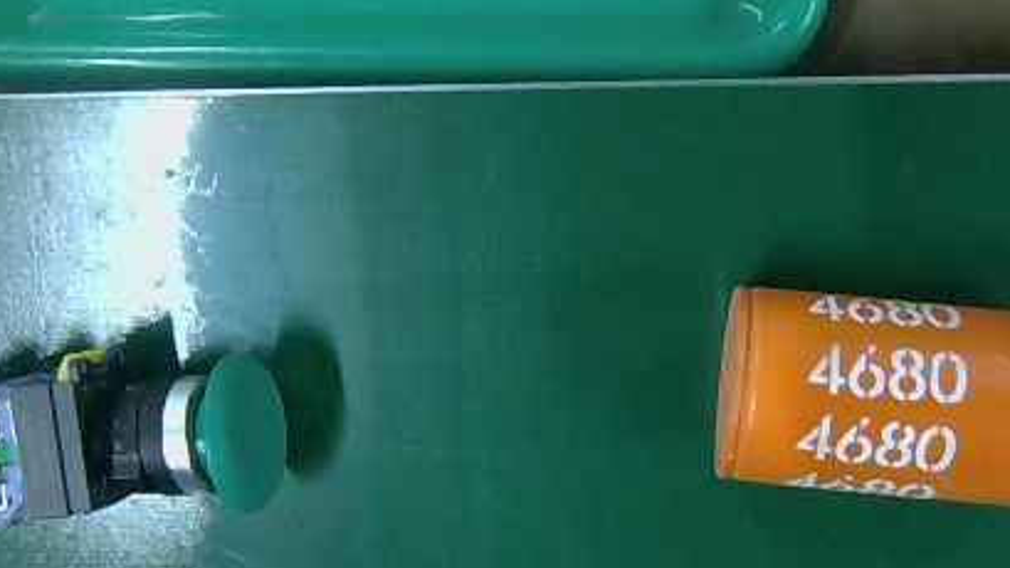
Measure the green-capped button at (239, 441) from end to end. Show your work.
True size ≈ 3.7 cm
Edge pixels: (239, 356), (239, 509)
Apparent size = 509 − 356 = 153 px
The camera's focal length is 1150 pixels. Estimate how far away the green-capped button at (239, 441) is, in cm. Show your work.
Depth = focal length × true size / apparent size = 1150 × 3.7 / 153 = 27.8 cm
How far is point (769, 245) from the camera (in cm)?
28.2
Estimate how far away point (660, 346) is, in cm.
28.8
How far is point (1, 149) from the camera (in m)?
0.273
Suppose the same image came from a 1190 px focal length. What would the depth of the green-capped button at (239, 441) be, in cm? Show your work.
Depth = focal length × true size / apparent size = 1190 × 3.7 / 153 = 28.8 cm
